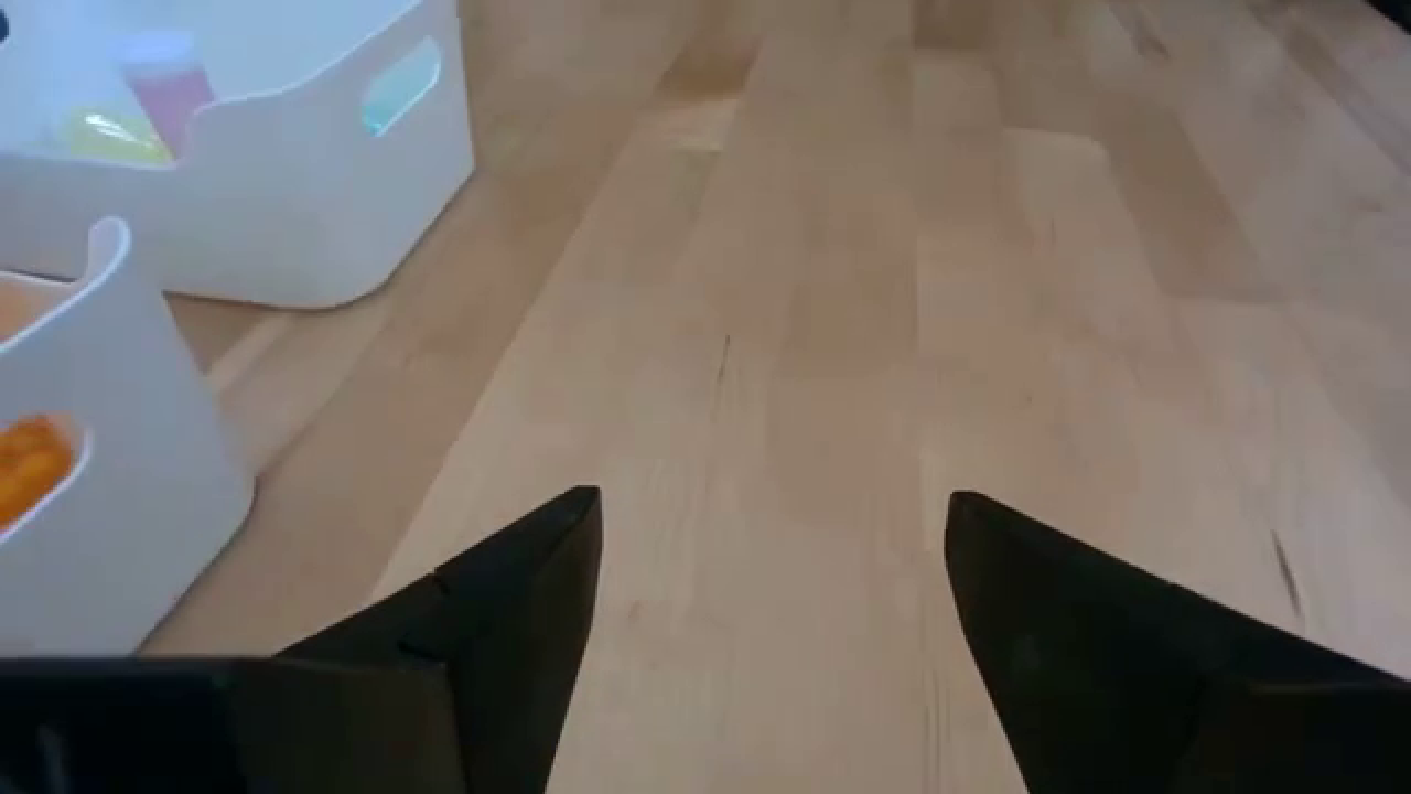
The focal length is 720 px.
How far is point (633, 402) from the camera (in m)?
0.229
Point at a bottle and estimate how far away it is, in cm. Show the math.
Location: (164, 73)
Endpoints: (142, 104), (203, 68)
Apparent size = sqrt((203 - 142)^2 + (104 - 68)^2) = 71 px
Physical size ≈ 2.4 cm
Distance from the camera = focal length * physical size / apparent size = 720 * 2.4 / 71 = 24.3 cm
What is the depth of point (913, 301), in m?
0.266
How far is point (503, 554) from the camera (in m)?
0.081
